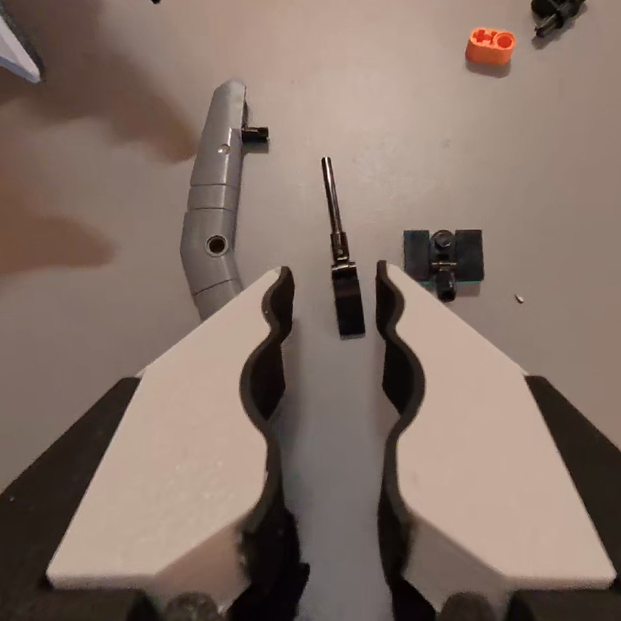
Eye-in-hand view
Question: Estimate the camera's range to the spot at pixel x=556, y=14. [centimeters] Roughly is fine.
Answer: 18 cm.

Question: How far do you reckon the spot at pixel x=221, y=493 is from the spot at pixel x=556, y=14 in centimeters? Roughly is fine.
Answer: 19 cm.

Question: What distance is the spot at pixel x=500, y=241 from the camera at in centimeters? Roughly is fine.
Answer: 17 cm.

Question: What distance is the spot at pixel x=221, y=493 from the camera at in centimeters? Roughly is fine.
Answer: 7 cm.

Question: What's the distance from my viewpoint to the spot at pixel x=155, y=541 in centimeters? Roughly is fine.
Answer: 7 cm.

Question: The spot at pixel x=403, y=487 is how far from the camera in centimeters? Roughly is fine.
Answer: 7 cm.

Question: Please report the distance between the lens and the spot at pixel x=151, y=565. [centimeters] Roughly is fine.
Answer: 6 cm.

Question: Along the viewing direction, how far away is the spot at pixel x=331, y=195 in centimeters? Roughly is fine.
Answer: 17 cm.

